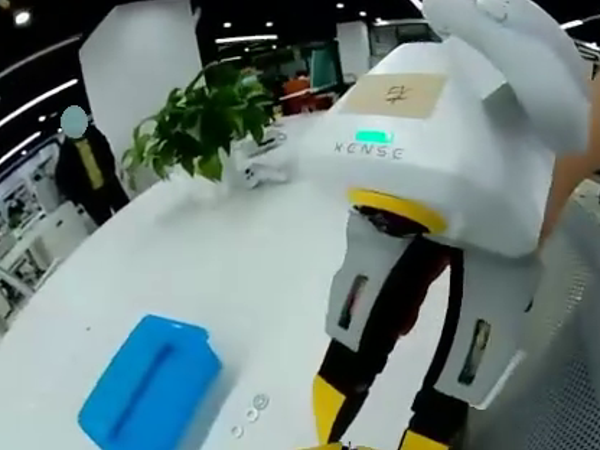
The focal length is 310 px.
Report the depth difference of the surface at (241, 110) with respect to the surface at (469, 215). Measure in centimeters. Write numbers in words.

Fifty-nine centimetres.

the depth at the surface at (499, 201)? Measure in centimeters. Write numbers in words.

Six centimetres.

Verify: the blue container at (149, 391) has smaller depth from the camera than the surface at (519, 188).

Nope.

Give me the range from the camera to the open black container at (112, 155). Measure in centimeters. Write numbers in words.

Open black container not found.

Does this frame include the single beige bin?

Nope.

